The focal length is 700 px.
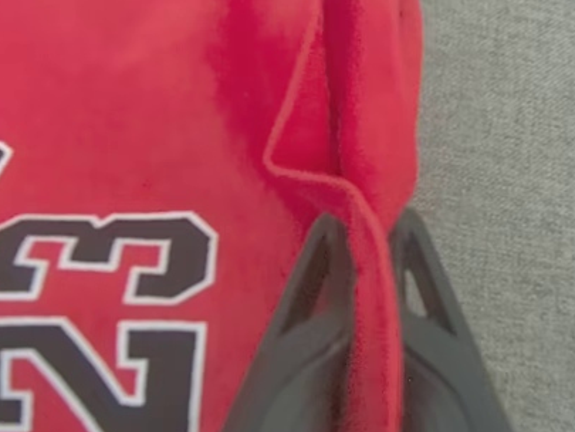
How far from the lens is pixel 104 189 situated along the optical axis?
139mm

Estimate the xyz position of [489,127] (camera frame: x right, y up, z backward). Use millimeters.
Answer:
(45, 20, -148)

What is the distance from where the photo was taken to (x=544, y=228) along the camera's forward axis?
0.471 feet

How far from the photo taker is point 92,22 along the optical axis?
0.483ft

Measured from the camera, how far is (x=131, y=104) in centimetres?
14.3

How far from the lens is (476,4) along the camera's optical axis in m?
0.155

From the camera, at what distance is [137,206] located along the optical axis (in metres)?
0.138

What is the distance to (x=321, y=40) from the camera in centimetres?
12.6

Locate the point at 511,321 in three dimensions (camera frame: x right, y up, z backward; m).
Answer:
(0.047, -0.022, -0.139)

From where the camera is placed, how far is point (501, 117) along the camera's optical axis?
149 mm

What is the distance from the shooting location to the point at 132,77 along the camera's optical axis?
5.68 inches
